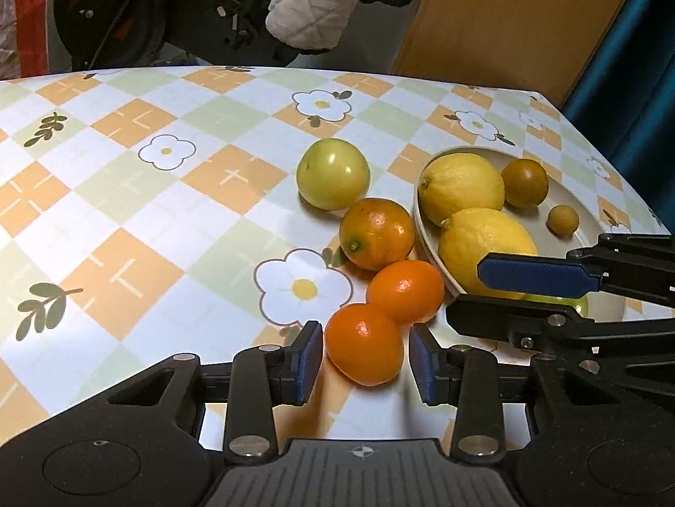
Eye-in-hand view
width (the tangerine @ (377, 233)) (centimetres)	4.3
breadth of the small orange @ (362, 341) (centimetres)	4.2
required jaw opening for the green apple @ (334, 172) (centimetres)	4.5
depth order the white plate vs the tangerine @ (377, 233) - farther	white plate
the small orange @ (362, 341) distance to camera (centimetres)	17.2
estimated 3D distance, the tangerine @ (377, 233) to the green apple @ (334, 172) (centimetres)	4.9
